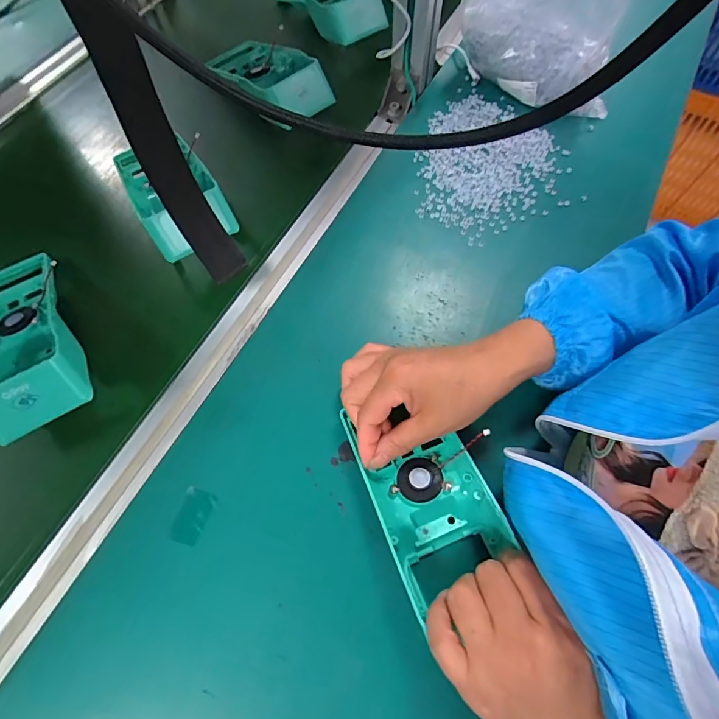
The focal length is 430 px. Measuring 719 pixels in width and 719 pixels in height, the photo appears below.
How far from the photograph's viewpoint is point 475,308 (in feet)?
1.358

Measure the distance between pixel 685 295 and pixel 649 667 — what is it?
0.250 meters

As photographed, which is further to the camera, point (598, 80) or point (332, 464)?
point (332, 464)

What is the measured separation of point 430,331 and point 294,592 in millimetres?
242

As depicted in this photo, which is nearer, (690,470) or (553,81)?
(690,470)

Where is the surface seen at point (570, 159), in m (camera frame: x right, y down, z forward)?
(0.246, -0.234, 0.483)

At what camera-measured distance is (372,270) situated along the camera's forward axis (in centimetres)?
42.7

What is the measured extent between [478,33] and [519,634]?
580 mm

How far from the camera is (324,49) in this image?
59.5 cm

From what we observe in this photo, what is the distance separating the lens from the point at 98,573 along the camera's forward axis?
33.4 cm

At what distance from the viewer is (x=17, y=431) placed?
13.91 inches

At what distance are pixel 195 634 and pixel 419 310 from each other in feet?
1.029

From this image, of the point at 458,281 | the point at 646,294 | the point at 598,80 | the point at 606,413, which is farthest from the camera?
the point at 458,281

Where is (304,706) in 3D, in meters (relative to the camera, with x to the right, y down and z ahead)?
(-0.037, 0.240, 0.311)

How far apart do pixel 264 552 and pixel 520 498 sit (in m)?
0.197

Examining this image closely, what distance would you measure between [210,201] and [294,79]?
0.614 ft

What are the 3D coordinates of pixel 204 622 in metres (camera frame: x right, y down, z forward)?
(-0.111, 0.189, 0.324)

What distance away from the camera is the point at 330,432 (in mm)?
371

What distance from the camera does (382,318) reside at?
1.342 feet

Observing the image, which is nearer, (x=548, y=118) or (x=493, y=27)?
(x=548, y=118)

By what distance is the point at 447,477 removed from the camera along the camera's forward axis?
338mm

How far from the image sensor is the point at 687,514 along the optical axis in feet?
0.709

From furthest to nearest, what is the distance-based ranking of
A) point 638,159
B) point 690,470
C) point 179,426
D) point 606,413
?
point 638,159
point 179,426
point 606,413
point 690,470
